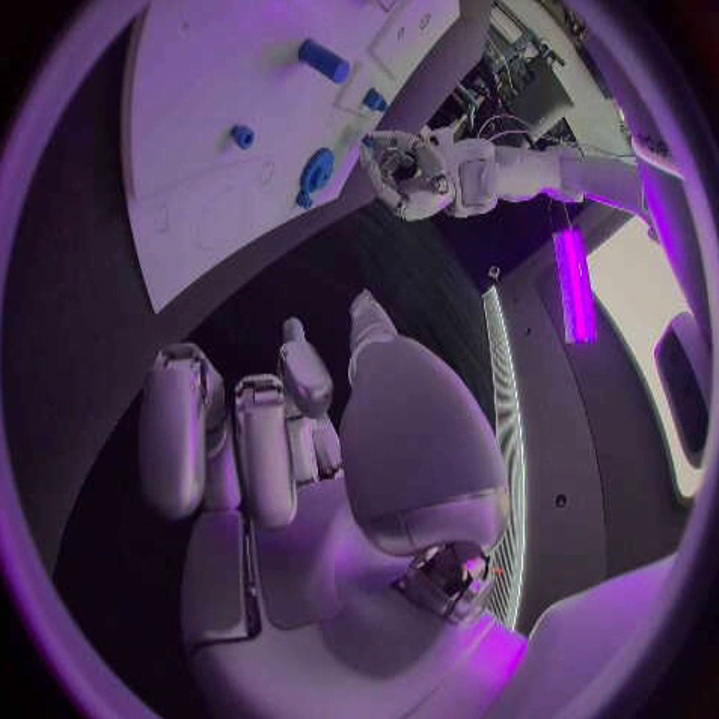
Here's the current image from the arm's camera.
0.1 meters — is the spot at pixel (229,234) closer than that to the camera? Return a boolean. false
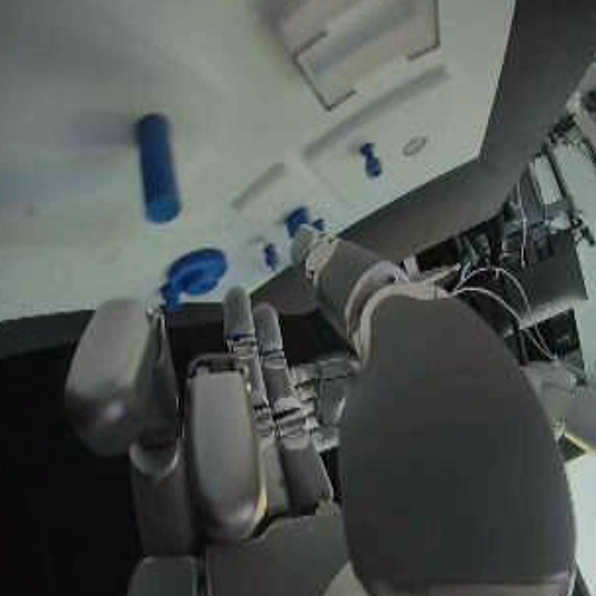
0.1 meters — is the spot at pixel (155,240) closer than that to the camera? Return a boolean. false
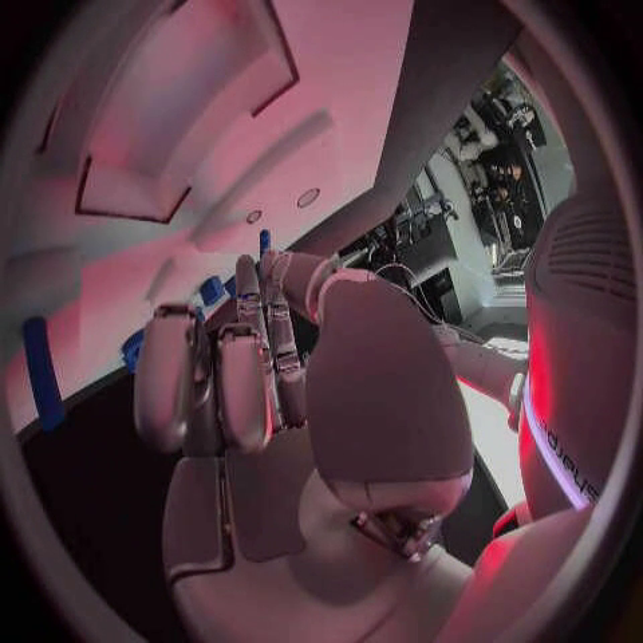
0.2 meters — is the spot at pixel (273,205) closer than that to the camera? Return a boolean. true
